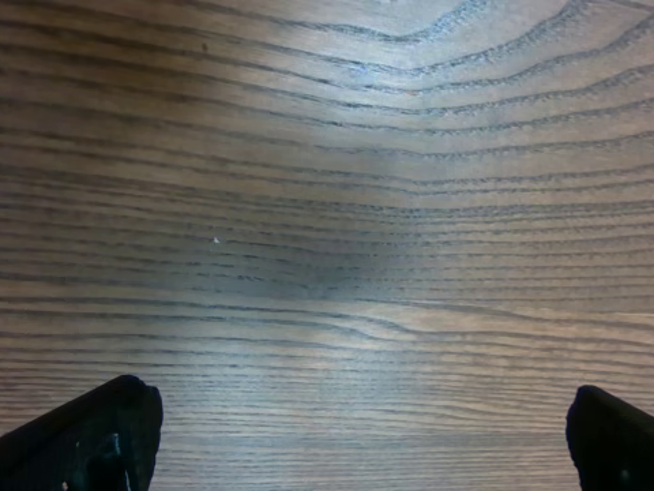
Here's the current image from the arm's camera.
Is point (507, 126) nearer the camera than point (354, 370), or is it the reverse?

point (507, 126)

What is the direct line distance between point (194, 233) and point (222, 467), in centimeters? Number only.

11.4

depth from camera for point (557, 368)
[centimeters] Number only.

20.4

camera to point (350, 130) distance pls
[centimeters] Number only.

15.1

Next: point (375, 51) or point (222, 467), which is closer to the camera?

point (375, 51)

What depth does the camera see point (194, 233) at, in centimeters? Number only.

15.9

How far is point (354, 370) away from point (375, 51), in centimeters? Number only.

12.6

